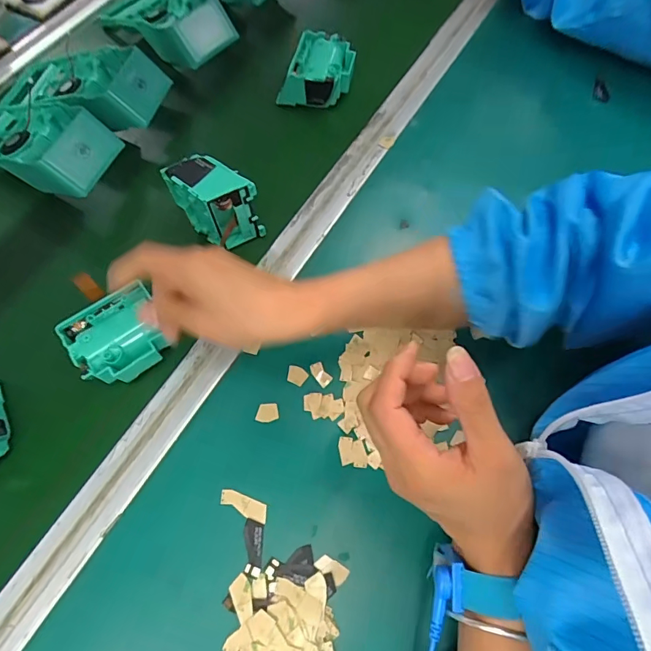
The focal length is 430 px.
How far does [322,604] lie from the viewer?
291 mm

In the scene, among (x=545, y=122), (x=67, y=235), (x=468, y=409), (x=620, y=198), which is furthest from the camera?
(x=545, y=122)

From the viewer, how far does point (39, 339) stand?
37.9 cm

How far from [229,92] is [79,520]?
0.45 metres

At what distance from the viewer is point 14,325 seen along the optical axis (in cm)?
38.4

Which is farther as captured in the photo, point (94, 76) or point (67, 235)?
point (94, 76)

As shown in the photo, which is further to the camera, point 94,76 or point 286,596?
point 94,76

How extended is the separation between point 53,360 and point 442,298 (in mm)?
327

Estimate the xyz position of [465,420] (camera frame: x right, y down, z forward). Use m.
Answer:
(0.072, 0.049, 0.222)

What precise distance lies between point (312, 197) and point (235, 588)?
340mm

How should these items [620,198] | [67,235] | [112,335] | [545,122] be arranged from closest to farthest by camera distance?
[620,198], [112,335], [67,235], [545,122]

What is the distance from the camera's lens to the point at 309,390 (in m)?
0.35

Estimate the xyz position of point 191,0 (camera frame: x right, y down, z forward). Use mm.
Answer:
(-161, -390, 522)

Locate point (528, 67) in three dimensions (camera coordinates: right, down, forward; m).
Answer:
(0.223, -0.285, 0.479)

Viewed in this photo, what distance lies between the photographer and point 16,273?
40.3 cm

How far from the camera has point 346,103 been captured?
479 mm

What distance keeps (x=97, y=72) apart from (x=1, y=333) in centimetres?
31.0

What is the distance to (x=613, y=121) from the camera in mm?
521

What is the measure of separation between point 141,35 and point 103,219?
253 millimetres

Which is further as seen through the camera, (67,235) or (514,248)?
(67,235)

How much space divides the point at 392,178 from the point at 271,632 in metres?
0.40

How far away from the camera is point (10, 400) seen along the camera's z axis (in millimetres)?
362

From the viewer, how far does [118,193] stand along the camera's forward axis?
1.461ft
